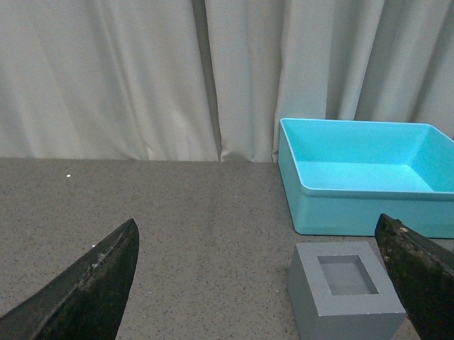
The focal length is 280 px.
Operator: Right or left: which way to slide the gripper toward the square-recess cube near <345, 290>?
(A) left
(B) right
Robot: (B)
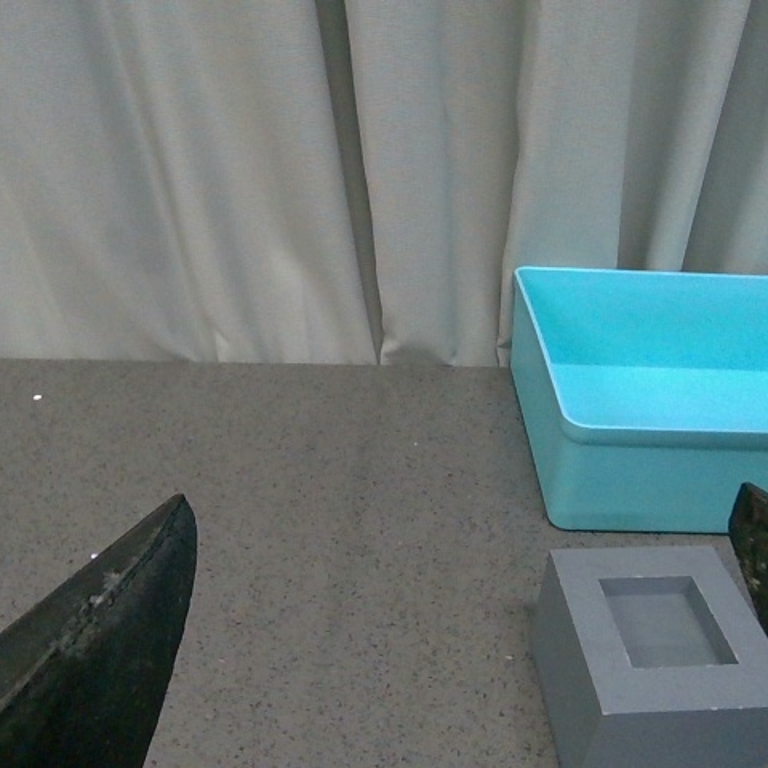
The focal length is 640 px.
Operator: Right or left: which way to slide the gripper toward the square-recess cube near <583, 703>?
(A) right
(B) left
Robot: (A)
